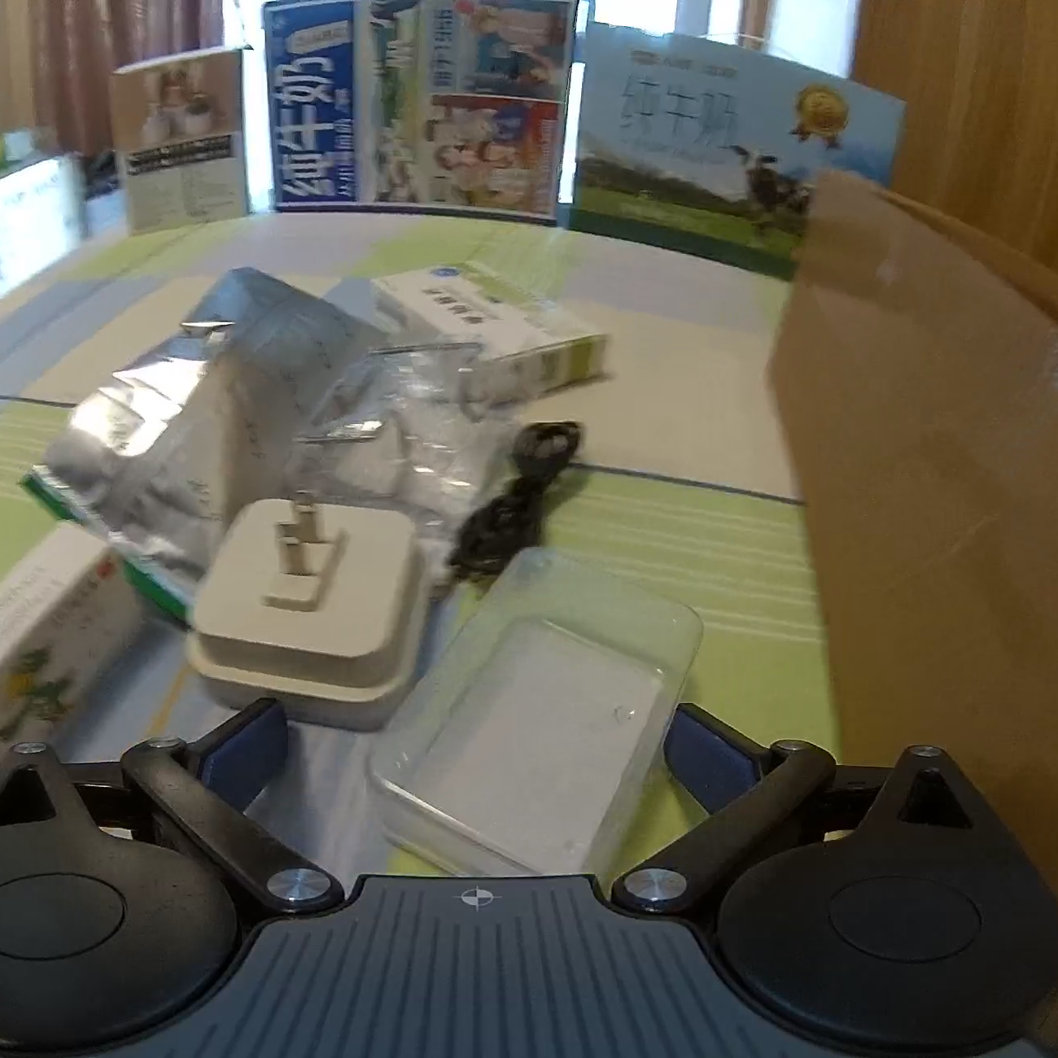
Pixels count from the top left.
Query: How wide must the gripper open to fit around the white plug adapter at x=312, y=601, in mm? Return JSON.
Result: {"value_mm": 63}
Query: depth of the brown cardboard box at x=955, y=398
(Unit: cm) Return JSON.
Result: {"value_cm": 11.2}
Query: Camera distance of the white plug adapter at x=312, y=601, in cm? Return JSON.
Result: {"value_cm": 14.9}
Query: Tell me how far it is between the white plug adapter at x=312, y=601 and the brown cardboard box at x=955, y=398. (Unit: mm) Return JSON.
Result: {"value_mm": 171}
